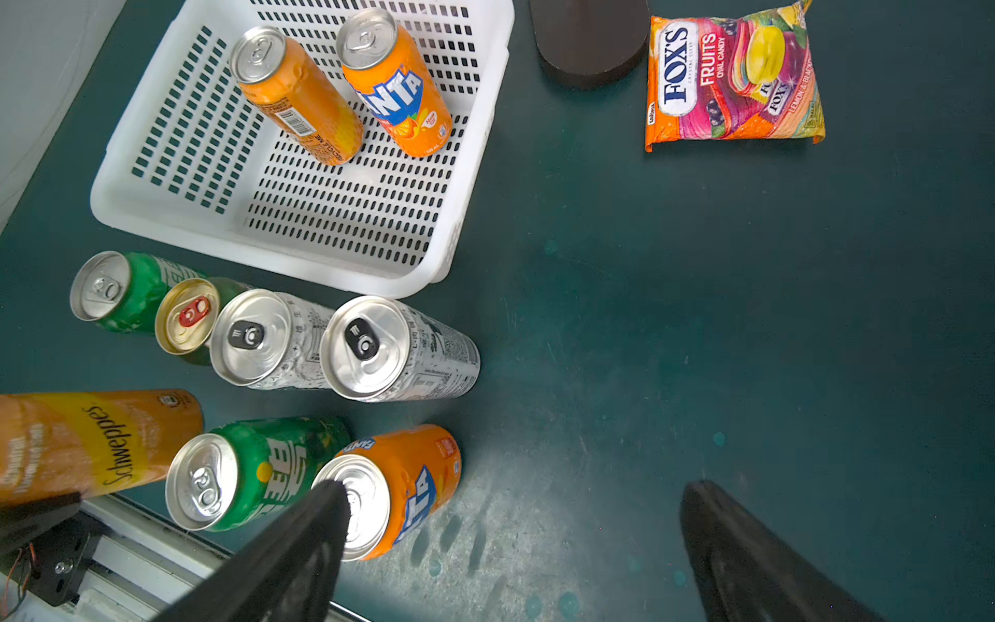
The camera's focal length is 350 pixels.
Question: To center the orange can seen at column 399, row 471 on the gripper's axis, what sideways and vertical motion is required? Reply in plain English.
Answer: Shift 2.7 inches left and 3.8 inches down.

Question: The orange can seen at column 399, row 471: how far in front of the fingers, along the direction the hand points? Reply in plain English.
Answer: 3.5 inches ahead.

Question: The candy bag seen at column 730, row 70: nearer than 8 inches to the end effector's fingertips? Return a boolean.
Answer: false

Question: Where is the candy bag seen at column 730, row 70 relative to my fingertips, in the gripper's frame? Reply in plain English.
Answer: Shift 8.1 inches right, 4.9 inches up and 12.6 inches forward.

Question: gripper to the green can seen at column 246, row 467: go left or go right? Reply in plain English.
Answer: Should be left.

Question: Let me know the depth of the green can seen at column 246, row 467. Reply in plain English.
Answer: Estimated at 9.0 inches.

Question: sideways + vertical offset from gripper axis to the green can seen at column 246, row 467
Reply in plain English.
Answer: In the gripper's own frame, pointing the fingers straight at the green can seen at column 246, row 467 calls for a shift of 6.8 inches left and 4.1 inches down.

